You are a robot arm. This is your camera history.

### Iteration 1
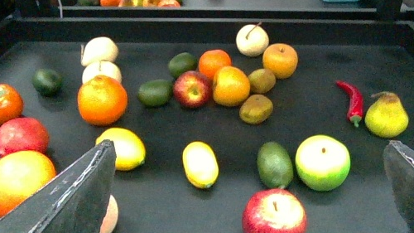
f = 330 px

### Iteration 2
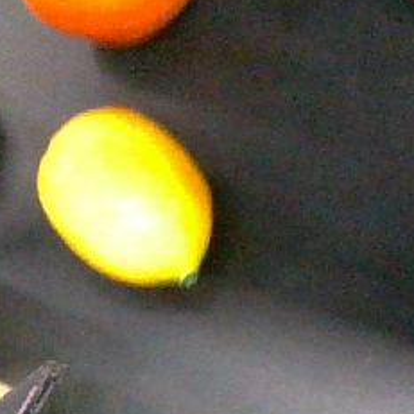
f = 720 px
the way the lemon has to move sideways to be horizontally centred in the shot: right.
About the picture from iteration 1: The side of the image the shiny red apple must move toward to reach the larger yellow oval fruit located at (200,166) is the left.
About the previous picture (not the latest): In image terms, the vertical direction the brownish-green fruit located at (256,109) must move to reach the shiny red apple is down.
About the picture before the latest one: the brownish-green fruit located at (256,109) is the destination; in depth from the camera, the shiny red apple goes farther
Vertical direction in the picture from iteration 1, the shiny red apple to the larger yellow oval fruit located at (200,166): up.
